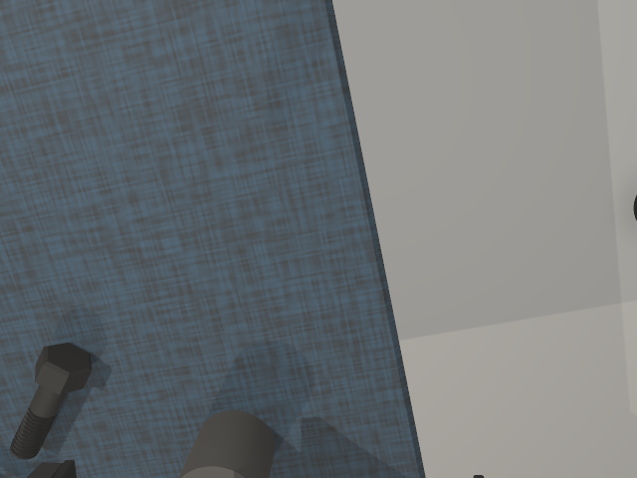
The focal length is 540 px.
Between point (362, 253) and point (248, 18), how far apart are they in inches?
3.13

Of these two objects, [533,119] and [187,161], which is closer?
[187,161]

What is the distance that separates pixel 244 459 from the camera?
0.563ft

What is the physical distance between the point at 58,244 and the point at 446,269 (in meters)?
0.687

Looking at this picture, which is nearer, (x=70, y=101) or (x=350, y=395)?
(x=70, y=101)

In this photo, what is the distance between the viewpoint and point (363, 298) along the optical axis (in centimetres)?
17.9

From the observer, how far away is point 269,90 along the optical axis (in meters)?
0.163

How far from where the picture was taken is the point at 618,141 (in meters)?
0.743

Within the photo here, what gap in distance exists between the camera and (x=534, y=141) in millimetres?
750

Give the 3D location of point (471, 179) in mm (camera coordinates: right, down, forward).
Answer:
(218, -84, 770)

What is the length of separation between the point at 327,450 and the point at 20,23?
0.567 feet

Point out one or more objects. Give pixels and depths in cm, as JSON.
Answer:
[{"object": "bolt", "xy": [55, 383], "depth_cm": 17.7}, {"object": "cylinder", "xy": [231, 448], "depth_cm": 17.4}]

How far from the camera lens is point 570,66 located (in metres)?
0.721

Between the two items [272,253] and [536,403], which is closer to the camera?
[272,253]

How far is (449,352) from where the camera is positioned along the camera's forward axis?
0.843 metres

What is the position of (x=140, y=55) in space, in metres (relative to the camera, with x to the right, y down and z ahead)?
(-0.054, -0.055, 0.163)

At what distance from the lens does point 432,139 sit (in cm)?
75.8

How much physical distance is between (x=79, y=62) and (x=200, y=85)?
3.8 centimetres
